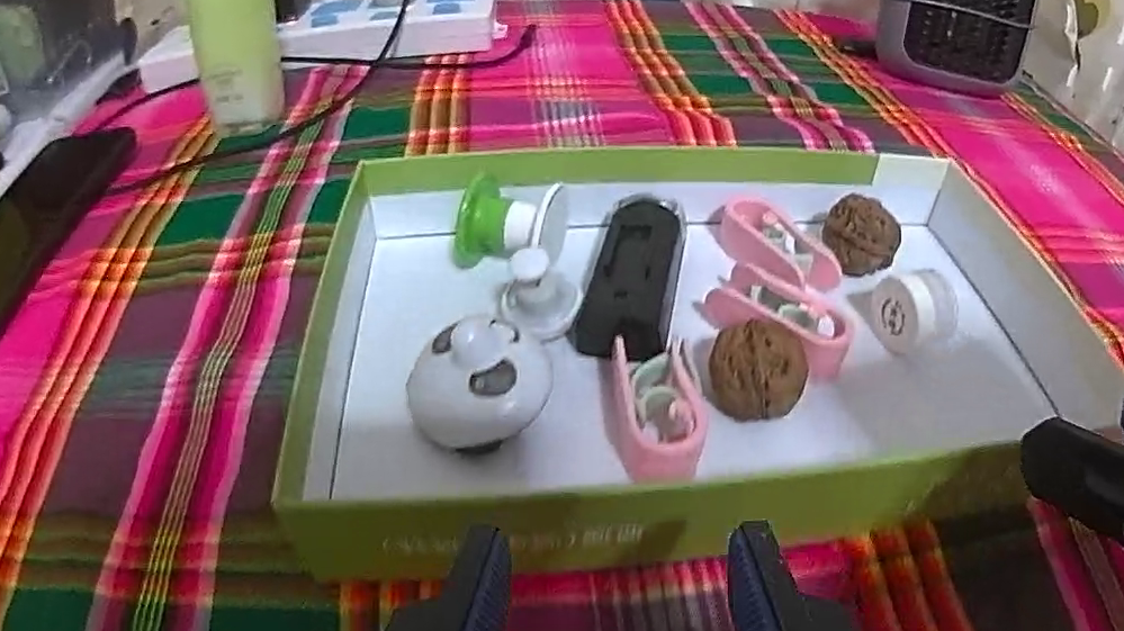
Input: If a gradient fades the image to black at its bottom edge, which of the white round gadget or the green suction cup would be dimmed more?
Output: The white round gadget
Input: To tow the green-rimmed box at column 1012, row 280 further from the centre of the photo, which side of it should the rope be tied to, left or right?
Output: Right
